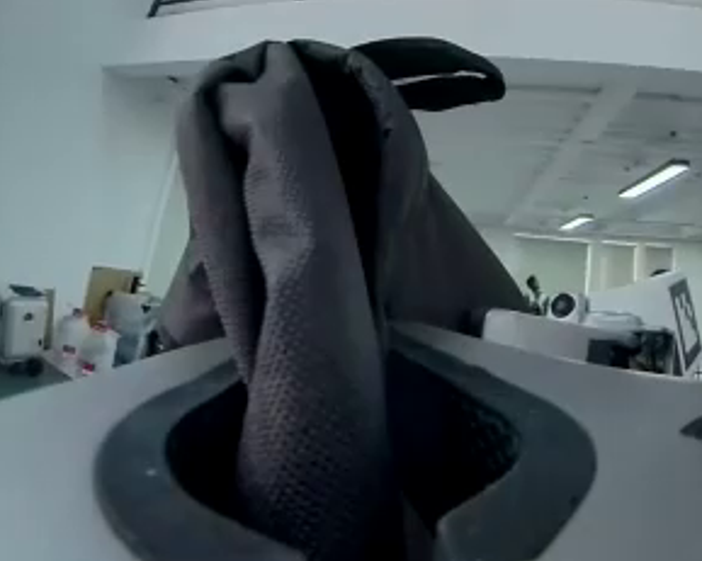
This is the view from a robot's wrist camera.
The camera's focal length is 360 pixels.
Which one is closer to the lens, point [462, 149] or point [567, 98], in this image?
point [567, 98]
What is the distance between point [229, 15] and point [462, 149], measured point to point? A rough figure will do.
approx. 2.5 m
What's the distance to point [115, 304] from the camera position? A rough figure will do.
approx. 2.9 m
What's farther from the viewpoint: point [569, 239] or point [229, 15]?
point [569, 239]
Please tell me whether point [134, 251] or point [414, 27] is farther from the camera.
point [134, 251]
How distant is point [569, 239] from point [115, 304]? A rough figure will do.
approx. 6.3 m
